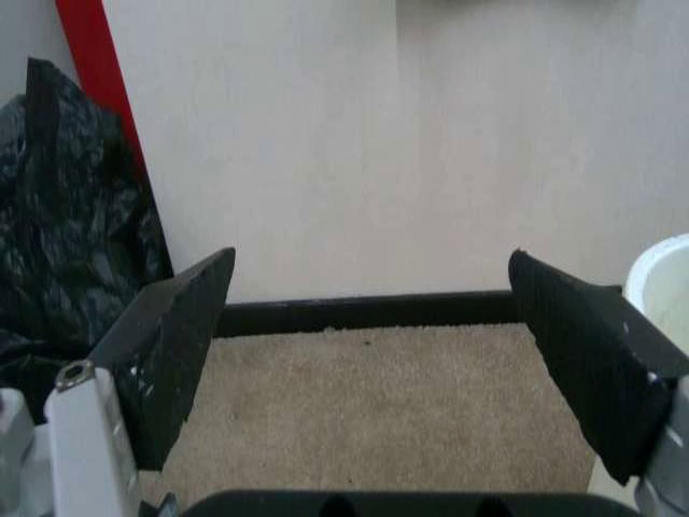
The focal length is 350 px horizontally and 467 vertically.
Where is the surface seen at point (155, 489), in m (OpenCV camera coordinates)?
(-0.253, 0.234, 0.468)

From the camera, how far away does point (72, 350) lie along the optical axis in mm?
480

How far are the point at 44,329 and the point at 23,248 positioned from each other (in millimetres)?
83

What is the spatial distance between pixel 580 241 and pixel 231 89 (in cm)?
57.5

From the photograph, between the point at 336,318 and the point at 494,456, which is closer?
the point at 494,456

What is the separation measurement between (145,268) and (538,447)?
2.069ft

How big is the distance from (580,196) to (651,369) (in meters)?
0.56

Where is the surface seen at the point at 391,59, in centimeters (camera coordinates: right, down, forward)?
(6.7, -20.3, 46.9)

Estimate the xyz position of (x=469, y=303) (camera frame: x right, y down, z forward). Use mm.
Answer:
(227, 57, 616)

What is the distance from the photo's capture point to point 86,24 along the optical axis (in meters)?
0.57

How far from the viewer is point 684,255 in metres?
0.27

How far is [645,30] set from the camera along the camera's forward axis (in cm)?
45.0

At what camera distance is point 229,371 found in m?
0.60

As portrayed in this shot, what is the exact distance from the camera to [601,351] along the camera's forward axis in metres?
0.08

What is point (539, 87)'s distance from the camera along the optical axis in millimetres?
479

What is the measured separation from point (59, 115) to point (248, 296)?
1.159 feet

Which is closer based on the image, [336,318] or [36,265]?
[36,265]

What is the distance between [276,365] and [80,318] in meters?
0.29

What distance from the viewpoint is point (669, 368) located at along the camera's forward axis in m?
0.07

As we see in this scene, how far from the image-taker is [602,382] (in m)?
0.08

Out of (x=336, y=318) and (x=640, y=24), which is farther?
(x=336, y=318)
